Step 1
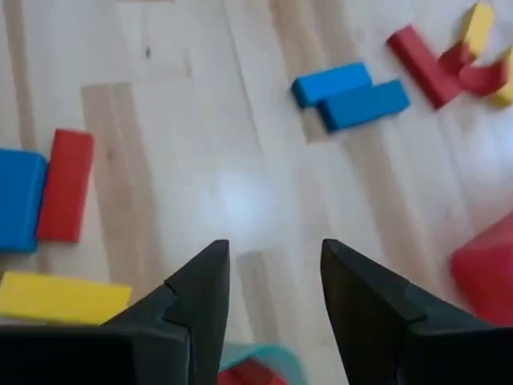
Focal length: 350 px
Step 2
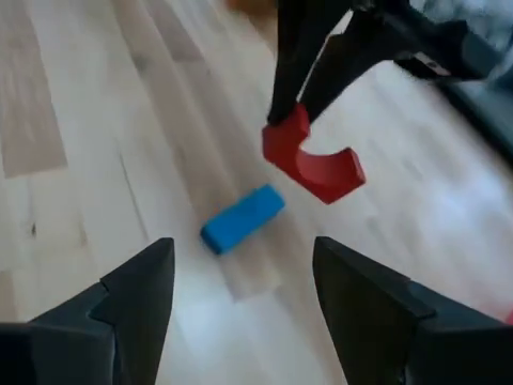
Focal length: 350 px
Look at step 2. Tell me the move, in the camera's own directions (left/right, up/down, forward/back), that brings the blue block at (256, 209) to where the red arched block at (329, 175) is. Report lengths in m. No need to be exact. 0.04 m right, 0.03 m up, 0.06 m back
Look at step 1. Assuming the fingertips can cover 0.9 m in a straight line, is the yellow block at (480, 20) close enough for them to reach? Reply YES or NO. YES
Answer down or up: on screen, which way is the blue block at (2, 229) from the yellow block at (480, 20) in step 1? down
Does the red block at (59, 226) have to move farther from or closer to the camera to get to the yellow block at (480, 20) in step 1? farther
